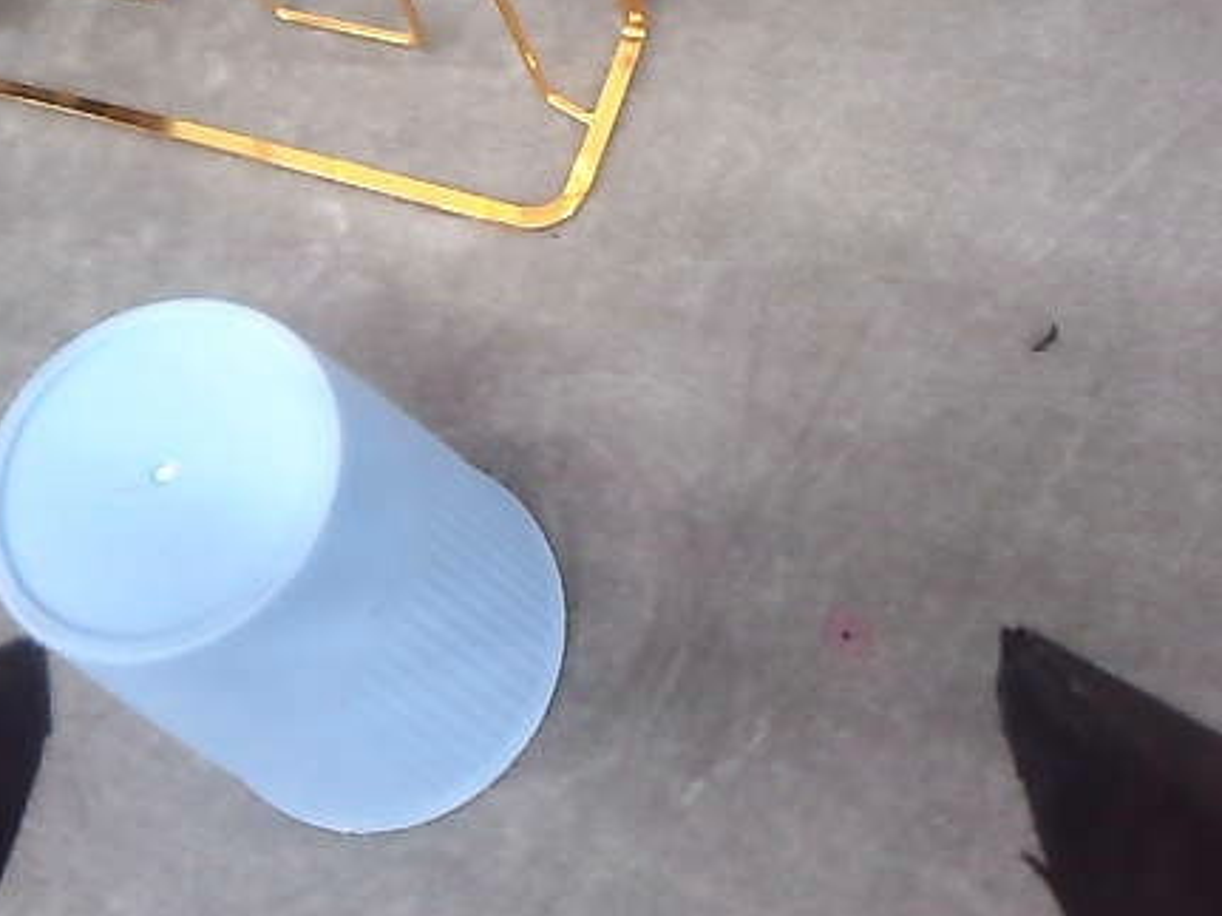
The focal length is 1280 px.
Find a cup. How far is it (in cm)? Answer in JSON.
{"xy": [219, 523], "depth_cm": 18.4}
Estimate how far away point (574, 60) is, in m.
0.34
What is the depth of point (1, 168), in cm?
35.9
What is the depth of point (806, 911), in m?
0.25
